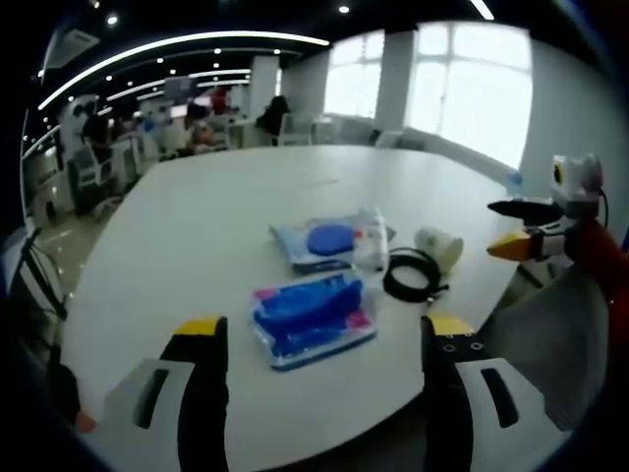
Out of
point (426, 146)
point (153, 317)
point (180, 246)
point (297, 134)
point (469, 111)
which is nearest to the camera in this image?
point (153, 317)

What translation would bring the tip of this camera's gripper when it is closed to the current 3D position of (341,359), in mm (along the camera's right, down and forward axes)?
(23, 94, 78)

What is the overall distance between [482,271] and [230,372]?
0.475 meters

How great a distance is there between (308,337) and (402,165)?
1053 mm

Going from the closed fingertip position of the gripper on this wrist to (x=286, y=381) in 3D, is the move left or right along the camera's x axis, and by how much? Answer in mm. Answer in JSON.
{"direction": "left", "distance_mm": 35}

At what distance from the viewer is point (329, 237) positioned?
38.1 centimetres

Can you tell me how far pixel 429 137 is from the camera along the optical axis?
2.276m

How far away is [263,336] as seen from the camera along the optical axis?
0.198m

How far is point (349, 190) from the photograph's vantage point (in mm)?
623

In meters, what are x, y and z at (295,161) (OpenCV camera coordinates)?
(-0.118, -0.295, 0.853)

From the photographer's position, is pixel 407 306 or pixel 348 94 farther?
pixel 348 94

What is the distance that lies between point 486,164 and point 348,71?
312.0 cm

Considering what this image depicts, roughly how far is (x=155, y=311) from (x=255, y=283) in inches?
6.35

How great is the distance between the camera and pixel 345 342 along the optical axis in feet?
0.703

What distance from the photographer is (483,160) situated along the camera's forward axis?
1.730 metres

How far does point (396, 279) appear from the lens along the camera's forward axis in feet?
1.044

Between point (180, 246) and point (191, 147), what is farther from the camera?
point (191, 147)

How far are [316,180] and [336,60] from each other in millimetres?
4412

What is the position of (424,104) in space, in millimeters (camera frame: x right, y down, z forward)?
(1358, -1693, 2190)

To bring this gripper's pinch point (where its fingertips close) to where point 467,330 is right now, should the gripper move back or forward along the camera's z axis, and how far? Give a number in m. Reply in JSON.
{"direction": "back", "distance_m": 0.047}

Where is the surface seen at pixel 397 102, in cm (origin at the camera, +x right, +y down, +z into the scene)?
(110.6, -189.9, 253.4)

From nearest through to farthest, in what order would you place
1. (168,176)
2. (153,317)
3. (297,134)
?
(153,317)
(168,176)
(297,134)

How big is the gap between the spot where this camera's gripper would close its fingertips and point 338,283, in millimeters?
157

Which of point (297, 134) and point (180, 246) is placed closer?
point (180, 246)

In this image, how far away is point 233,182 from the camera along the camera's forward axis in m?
0.606

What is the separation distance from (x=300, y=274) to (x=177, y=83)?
3425mm

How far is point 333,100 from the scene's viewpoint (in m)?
3.852
